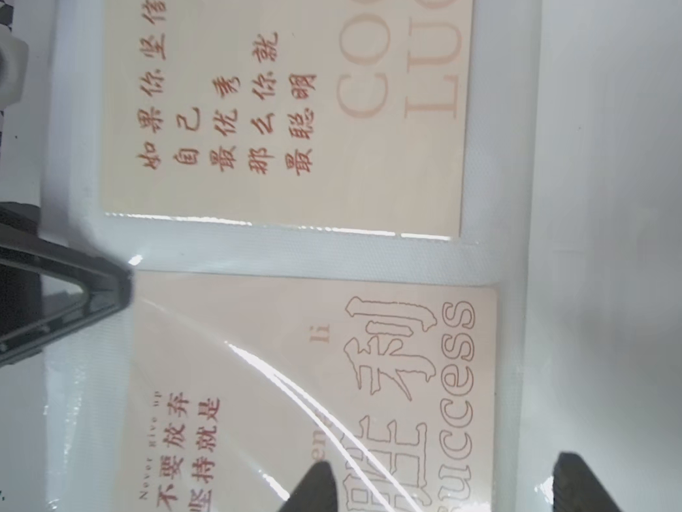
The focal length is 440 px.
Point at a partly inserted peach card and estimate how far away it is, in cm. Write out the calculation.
Pixel: (287, 372)
Opposite edges: (126, 420), (492, 437)
Size in pixels = √((492 − 126)² + (437 − 420)²) = 366 px
True size ≈ 14.9 cm
Distance = focal length × true size / size in pixels = 440 × 14.9 / 366 = 17.9 cm
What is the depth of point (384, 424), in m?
0.16
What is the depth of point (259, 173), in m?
0.17
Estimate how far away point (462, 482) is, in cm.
15.8
